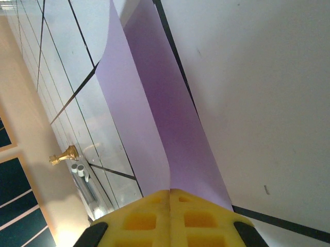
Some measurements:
What translation, sideways and vertical only, points the jaws at the paper at (170, 118)? Answer in m. Tell me briefly. -> 0.001 m to the right and 0.029 m up to line up with the paper at (170, 118).
Quick check: fingertips to the paper at (170, 118), along the approach axis, how far? Answer in m. Tell me briefly. -> 0.028 m.
